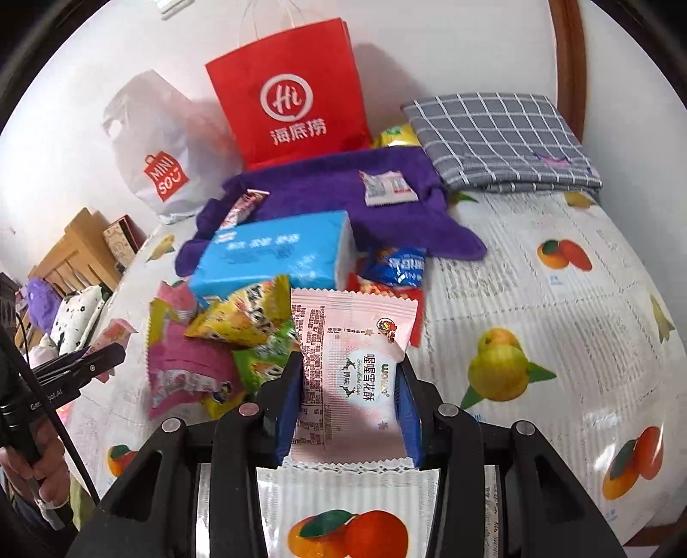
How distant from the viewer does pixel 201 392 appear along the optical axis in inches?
6.80

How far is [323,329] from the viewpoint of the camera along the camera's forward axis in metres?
0.106

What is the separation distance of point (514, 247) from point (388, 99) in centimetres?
39.0

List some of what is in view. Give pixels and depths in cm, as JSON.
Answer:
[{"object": "purple towel", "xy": [325, 185], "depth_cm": 39.4}, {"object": "pale pink wafer packet", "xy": [352, 368], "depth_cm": 10.1}, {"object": "tabletop", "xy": [536, 265], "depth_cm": 22.6}]

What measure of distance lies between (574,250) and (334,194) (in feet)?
1.109

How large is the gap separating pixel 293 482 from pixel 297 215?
32.0 centimetres

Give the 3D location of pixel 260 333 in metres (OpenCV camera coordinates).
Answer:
(-0.066, 0.031, 0.189)

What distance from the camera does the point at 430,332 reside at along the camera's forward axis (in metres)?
0.211

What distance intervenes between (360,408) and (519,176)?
366mm

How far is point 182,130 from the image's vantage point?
0.321 metres

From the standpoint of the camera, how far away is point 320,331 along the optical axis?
0.346 feet

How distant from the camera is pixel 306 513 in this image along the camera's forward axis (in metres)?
0.135

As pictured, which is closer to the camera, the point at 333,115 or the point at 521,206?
the point at 521,206

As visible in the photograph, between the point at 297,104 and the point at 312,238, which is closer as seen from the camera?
the point at 312,238

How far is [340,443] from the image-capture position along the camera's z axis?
0.097 metres

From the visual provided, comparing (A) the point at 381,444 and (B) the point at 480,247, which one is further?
(B) the point at 480,247

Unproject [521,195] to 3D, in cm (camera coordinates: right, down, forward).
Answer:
(25.0, -14.1, 30.6)

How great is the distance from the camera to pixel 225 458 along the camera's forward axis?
0.176ft
